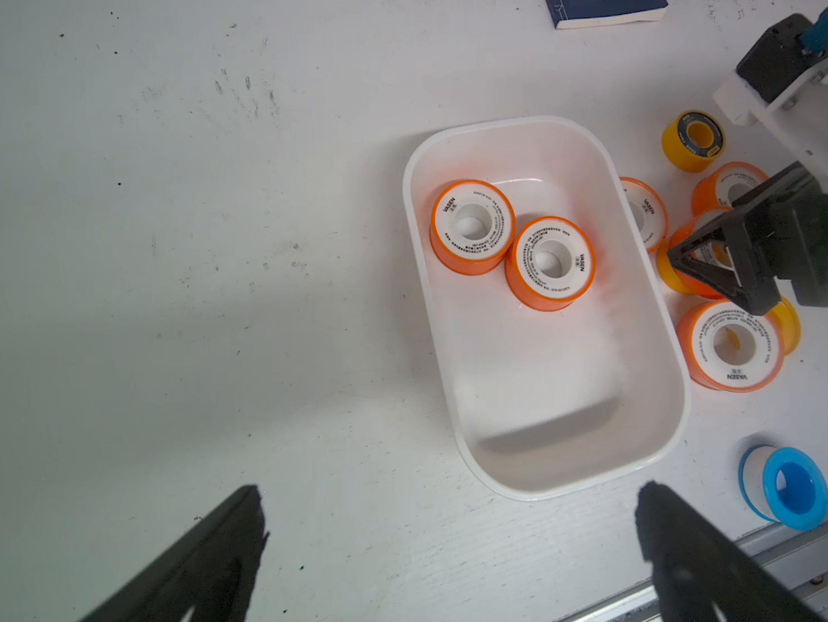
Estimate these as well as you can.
Q: Is the storage box at (570, 484) positioned to the left or right of the gripper in this frame? Return JSON.
A: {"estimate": "right"}
Q: How far is it, along the gripper's heading, from the fingertips to the storage box at (570, 484) (centimeters)? Return JSON.
A: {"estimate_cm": 9.1}
